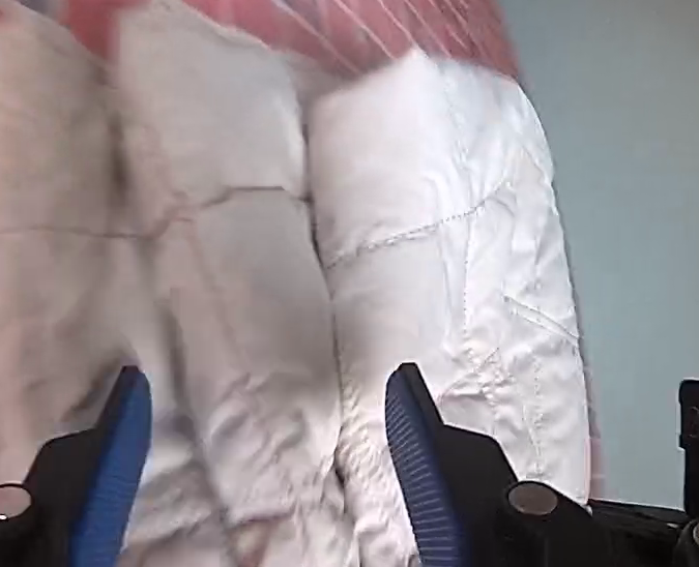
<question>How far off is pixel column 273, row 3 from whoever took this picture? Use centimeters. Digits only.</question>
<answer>28.2</answer>
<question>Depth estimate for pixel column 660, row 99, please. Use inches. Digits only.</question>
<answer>50.3</answer>
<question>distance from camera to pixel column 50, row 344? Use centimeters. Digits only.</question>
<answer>13.1</answer>
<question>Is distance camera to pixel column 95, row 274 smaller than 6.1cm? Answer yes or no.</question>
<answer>no</answer>
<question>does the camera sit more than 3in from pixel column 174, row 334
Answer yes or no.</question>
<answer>yes</answer>
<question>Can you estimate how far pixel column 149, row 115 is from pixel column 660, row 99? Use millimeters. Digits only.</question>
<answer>1403</answer>
